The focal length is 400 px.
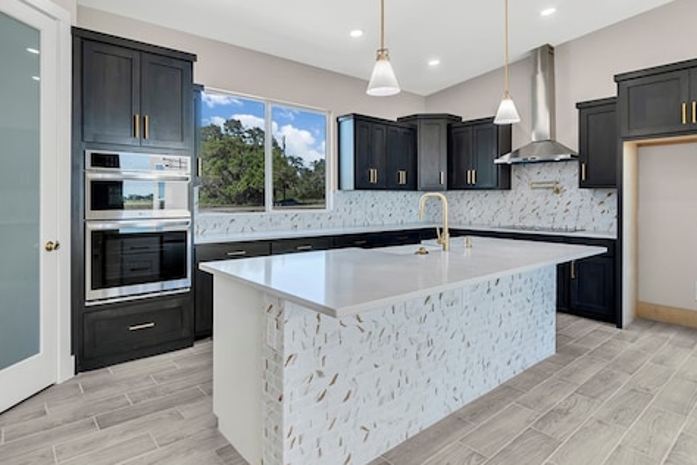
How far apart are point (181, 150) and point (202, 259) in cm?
99

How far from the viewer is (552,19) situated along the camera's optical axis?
430cm

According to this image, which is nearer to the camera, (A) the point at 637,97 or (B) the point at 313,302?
(B) the point at 313,302

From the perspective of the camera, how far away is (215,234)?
433 centimetres

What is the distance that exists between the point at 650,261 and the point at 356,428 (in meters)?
4.18

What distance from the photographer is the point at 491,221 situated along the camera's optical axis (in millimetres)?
5945

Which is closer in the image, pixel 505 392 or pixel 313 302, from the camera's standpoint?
pixel 313 302

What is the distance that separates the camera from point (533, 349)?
325 cm

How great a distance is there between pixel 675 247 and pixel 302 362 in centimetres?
448

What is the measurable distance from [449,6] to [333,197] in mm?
2651

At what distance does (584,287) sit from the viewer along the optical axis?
14.8 ft

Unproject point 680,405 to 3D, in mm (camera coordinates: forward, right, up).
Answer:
(2658, 2068, -1067)

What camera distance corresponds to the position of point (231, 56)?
14.1 ft

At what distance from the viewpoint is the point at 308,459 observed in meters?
1.80

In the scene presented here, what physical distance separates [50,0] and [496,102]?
17.0ft

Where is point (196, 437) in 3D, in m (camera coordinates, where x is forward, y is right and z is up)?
(2.21, -0.82, -1.09)

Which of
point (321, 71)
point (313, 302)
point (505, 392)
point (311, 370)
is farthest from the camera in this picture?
point (321, 71)

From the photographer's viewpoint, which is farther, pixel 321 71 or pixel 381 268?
pixel 321 71

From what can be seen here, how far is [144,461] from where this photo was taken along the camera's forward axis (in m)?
2.01

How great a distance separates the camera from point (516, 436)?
230 cm

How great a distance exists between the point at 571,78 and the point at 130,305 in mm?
5414

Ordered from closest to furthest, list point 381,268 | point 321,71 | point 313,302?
point 313,302 → point 381,268 → point 321,71

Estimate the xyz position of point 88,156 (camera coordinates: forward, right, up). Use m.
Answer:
(2.84, -1.90, 0.56)
